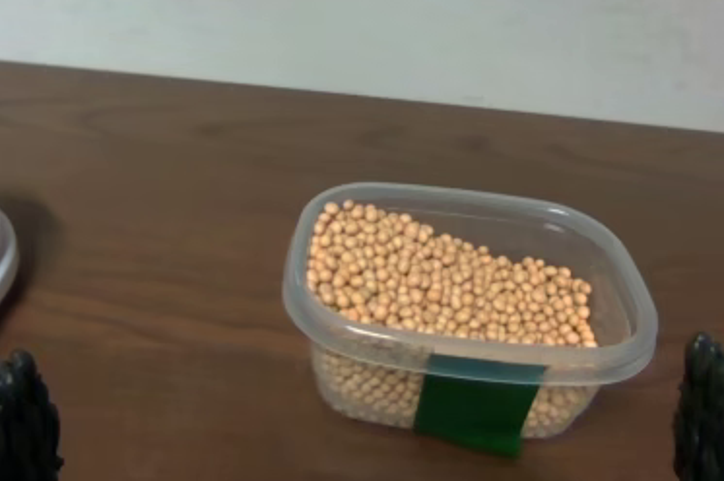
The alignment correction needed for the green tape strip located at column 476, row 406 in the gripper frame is 2.1 inches right and 4.8 inches down.
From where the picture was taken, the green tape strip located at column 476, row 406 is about 10.5 inches away.
